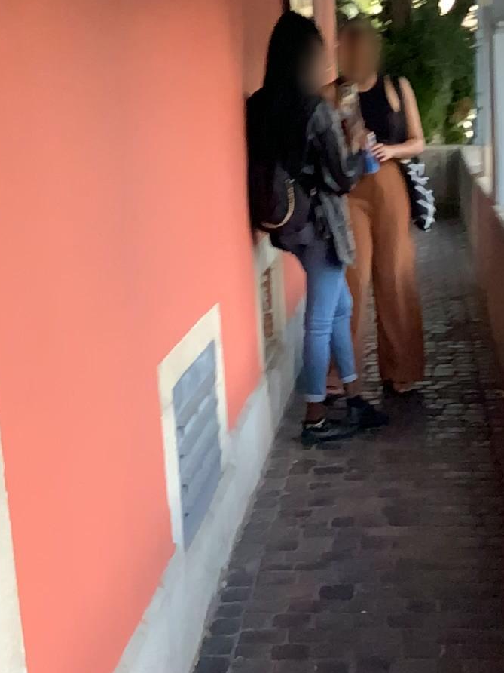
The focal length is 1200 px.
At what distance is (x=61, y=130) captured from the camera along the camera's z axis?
206cm

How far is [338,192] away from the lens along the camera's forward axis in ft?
14.9

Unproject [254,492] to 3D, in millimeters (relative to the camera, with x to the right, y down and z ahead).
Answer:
(6, 537, 4132)

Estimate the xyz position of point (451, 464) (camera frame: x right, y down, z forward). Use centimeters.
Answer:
(72, 46, 429)

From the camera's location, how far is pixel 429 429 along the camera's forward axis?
4687 millimetres

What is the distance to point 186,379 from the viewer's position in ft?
10.2

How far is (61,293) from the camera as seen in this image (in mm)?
2052

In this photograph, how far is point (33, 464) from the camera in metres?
1.88

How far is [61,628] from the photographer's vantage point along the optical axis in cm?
201

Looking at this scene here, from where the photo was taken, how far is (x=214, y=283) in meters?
3.54

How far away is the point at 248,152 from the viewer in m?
4.30

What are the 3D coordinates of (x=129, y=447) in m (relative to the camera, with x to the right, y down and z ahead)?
(-0.25, 0.23, 2.47)
